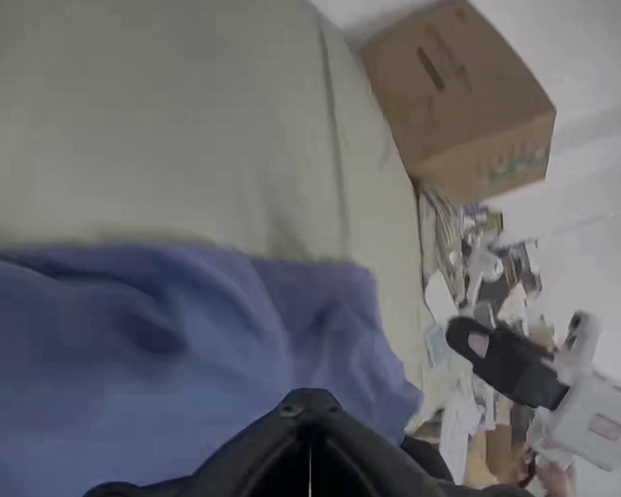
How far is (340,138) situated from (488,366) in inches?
15.42

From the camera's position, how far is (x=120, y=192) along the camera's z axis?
0.152 meters

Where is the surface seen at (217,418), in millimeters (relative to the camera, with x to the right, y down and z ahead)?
(-59, 106, 150)

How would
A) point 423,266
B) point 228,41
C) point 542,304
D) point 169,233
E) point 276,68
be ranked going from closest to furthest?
point 169,233 → point 228,41 → point 276,68 → point 423,266 → point 542,304

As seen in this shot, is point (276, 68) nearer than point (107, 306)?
No

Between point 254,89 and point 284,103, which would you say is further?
point 284,103

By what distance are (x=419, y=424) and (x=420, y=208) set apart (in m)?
0.529

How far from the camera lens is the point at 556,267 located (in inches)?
88.07

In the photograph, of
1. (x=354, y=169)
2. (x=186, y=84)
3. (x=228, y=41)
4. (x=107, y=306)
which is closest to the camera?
(x=107, y=306)

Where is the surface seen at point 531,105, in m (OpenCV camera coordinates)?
(0.595, -0.403, 0.550)

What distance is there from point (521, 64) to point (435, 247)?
2.086 feet

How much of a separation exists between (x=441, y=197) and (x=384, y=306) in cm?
50.9

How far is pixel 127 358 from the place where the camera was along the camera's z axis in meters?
0.122

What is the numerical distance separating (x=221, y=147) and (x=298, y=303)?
6.02 inches

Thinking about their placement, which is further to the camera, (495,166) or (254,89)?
(495,166)

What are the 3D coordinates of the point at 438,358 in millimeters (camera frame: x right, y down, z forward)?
(265, 224, 514)

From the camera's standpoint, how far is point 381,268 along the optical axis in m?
0.418

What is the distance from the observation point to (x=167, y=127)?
0.629 ft

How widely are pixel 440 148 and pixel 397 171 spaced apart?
0.177 metres

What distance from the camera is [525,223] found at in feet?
7.999

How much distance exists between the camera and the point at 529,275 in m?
2.258

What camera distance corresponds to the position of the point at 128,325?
5.10 inches

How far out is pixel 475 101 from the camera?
65.5 cm
